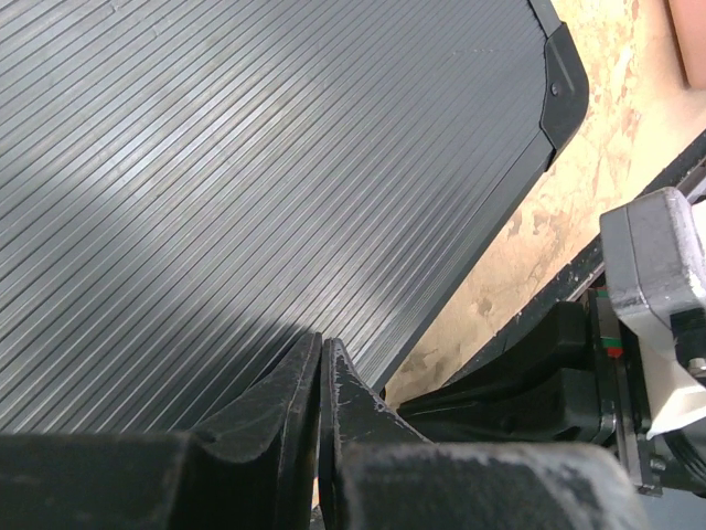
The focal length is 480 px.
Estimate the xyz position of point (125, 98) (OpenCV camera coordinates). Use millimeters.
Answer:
(-60, -43, 123)

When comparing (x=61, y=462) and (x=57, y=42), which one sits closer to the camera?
(x=61, y=462)

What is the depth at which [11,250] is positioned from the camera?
111 millimetres

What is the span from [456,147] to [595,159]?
0.27 meters

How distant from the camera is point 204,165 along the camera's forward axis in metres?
0.13

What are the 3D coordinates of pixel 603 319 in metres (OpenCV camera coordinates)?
(0.099, 0.022, 0.189)

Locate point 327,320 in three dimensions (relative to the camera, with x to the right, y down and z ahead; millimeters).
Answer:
(-9, 18, 156)

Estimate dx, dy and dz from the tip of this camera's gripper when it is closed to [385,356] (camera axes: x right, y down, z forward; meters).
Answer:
(0.021, 0.007, 0.020)

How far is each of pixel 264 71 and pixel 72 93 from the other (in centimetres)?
5.2

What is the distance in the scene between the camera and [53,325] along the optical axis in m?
0.12

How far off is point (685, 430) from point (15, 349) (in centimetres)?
22.3

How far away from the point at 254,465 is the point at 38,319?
9.3cm

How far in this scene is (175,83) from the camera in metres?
0.13

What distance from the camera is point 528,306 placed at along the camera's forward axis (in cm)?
35.9

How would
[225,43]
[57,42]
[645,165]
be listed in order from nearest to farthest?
1. [57,42]
2. [225,43]
3. [645,165]

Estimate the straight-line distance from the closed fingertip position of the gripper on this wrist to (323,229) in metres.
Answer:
0.04

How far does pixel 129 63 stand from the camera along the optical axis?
12.3 centimetres

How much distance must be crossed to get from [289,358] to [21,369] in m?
0.07

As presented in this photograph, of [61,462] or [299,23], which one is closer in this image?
[61,462]

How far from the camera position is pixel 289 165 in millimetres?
147

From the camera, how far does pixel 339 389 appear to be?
3.87 inches

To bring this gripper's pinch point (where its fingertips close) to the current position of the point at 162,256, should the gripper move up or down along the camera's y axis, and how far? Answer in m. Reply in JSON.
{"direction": "up", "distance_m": 0.027}

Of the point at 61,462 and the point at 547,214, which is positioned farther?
the point at 547,214

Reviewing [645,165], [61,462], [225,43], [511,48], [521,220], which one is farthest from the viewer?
[645,165]

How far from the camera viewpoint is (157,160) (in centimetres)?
12.8

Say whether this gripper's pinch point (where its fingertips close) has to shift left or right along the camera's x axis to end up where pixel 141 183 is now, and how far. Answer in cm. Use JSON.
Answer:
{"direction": "left", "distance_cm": 4.7}

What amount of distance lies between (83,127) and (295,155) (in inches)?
2.29
